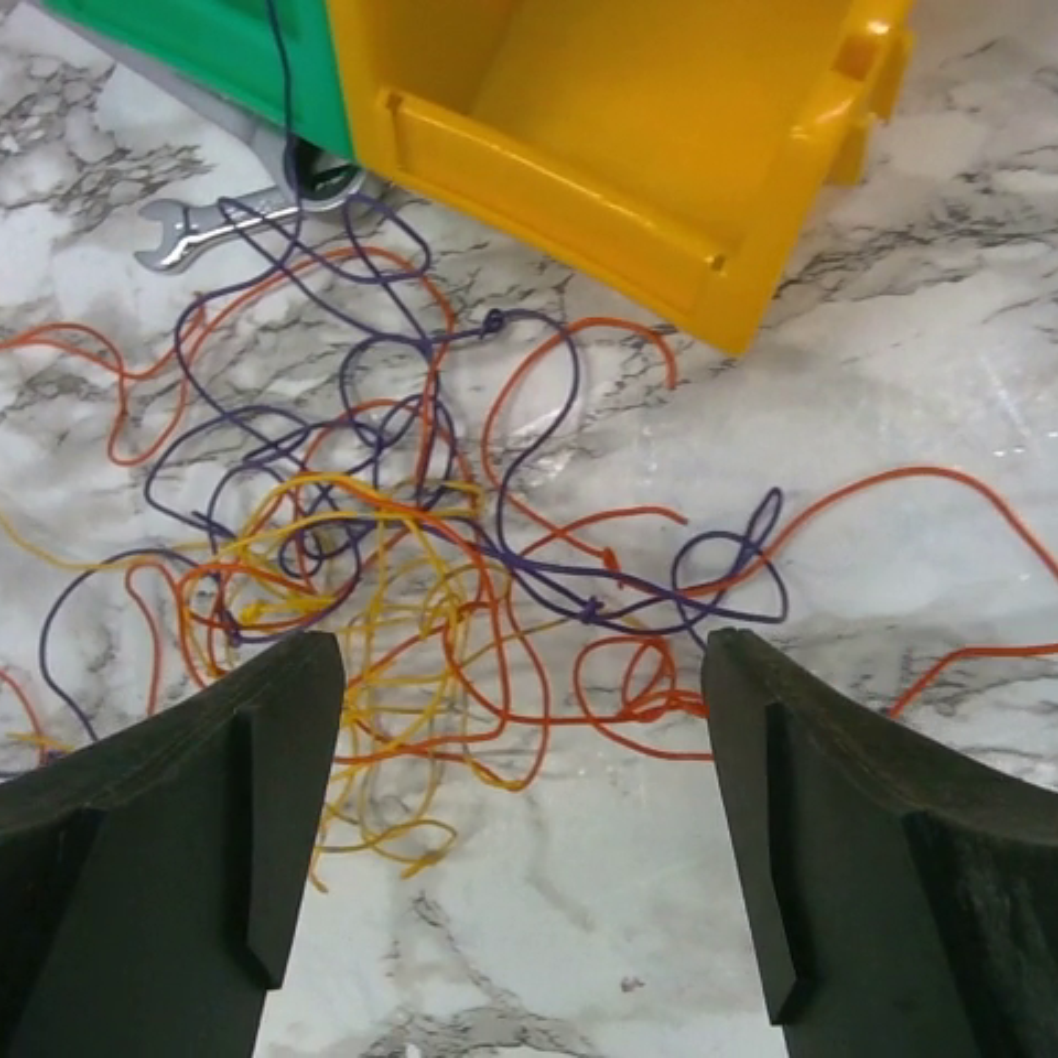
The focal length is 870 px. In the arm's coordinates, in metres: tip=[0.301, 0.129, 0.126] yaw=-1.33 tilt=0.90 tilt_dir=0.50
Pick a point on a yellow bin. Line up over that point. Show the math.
Yellow bin: at (655, 142)
Spot straight below the gripper: (655, 596)
Error right in the picture ≈ 0.005 m
Error up in the picture ≈ 0.128 m
Picture right, in the arm's axes = (cos(yaw), sin(yaw)) = (cos(-1.33), sin(-1.33)) = (0.238, -0.971)
Picture up, in the arm's axes = (-sin(yaw), cos(yaw)) = (0.971, 0.238)
Move = error right × picture right + error up × picture up = 0.005 × (0.238, -0.971) + 0.128 × (0.971, 0.238) = (0.125, 0.026) m
Target = tip + move = (0.301, 0.129) + (0.125, 0.026) = (0.426, 0.155) m
Distance to move = √(0.125² + 0.026²) = 0.128 m
Already lined up (within 0.02 m)? 0.128 ≥ 0.02, so no
